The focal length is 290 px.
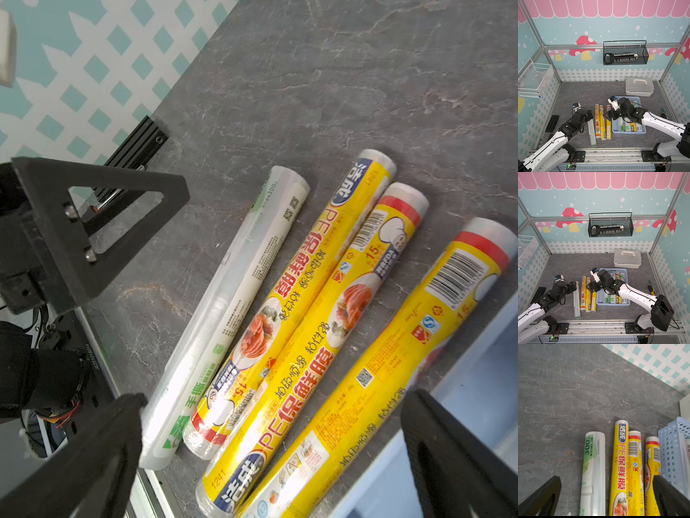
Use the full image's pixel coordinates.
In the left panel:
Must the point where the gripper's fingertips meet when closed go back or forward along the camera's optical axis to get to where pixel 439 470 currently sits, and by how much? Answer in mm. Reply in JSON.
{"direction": "back", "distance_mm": 19}

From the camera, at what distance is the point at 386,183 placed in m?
0.271

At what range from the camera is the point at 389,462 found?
16.3 centimetres

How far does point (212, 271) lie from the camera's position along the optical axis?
14.30 inches

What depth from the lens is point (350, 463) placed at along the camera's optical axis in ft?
0.788

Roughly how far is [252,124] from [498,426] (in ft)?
1.316

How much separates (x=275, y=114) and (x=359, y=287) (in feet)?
0.878

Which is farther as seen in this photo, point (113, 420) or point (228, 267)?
point (228, 267)

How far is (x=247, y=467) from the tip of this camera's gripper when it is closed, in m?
0.183

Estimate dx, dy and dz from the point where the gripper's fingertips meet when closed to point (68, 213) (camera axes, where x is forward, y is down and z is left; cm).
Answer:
(3.8, -6.8, 9.0)

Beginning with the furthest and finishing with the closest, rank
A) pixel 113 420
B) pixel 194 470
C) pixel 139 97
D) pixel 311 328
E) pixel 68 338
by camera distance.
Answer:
pixel 139 97
pixel 68 338
pixel 194 470
pixel 311 328
pixel 113 420

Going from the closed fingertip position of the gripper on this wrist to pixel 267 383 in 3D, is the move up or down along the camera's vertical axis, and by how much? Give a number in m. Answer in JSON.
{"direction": "down", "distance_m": 0.051}

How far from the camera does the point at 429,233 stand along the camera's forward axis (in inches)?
10.49

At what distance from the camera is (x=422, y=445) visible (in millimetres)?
84

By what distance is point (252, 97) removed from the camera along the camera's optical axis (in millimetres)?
430

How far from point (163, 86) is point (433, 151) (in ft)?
1.703

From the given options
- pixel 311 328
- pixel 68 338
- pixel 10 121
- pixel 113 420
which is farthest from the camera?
pixel 10 121

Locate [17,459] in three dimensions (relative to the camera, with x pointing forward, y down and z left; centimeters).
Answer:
(40.3, 24.8, 31.9)

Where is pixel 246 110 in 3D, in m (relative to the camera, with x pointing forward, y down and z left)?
(0.425, -0.204, 0.017)

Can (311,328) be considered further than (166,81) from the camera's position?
No

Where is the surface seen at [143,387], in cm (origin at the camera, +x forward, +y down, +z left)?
(35.5, 14.2, 13.6)

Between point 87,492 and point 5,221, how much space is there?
11.5cm

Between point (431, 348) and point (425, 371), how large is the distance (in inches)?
0.73

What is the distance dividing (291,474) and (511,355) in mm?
185

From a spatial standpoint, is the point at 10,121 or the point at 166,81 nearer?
the point at 10,121

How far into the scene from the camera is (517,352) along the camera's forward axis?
0.212 m

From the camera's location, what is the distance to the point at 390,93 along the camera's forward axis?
0.329m
